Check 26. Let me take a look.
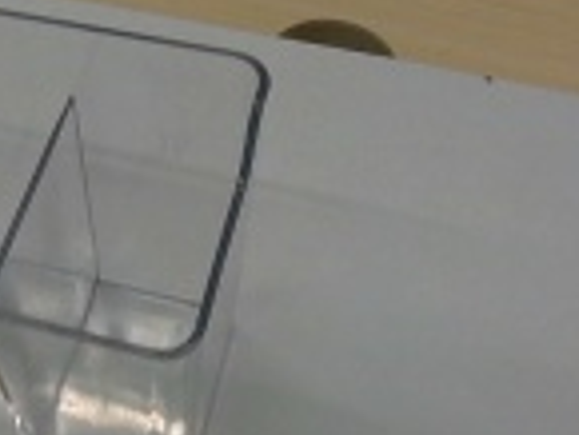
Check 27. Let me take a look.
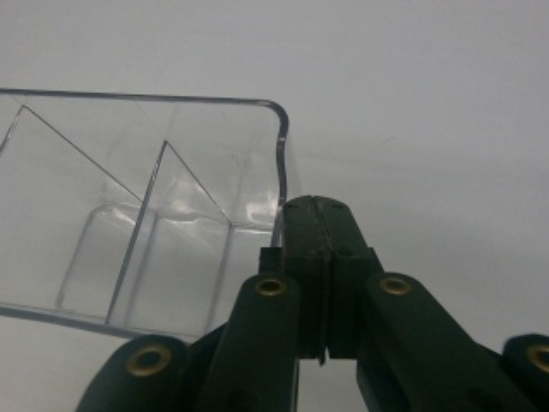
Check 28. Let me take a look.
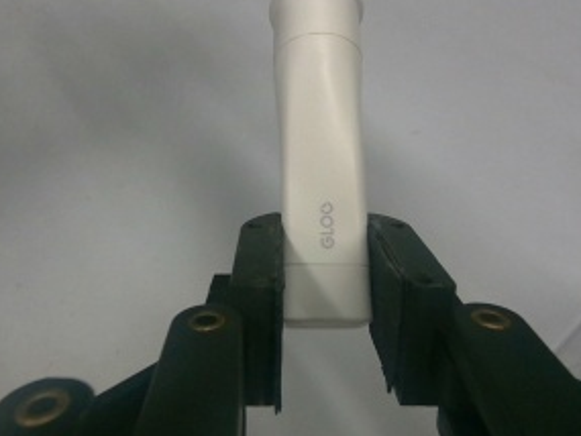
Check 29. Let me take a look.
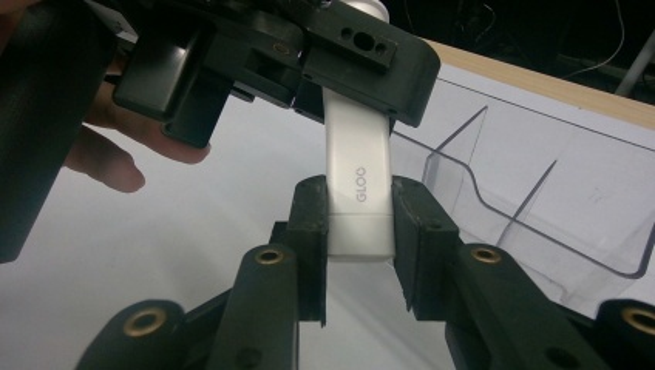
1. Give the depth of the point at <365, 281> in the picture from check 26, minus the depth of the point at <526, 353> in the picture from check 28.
207 mm.
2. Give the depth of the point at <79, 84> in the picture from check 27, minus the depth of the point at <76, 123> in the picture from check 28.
50 mm.
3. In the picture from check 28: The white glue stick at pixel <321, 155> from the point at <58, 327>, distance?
122 mm.
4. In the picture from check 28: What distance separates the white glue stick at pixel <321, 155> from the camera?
90 mm.
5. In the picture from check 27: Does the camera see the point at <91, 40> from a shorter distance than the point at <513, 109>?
No.
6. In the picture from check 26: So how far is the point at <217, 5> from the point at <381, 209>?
125 mm.
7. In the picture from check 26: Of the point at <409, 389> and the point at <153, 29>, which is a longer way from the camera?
The point at <153, 29>.
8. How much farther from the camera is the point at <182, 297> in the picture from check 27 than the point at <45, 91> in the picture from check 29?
87 mm.
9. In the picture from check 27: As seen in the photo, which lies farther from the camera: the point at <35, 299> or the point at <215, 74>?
The point at <215, 74>.
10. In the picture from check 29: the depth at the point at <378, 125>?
96 mm.
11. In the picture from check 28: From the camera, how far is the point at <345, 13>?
95 mm.
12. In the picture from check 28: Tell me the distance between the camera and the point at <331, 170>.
90 mm.
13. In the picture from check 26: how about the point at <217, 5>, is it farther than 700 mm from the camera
No.
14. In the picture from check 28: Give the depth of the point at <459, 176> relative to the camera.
183 mm.
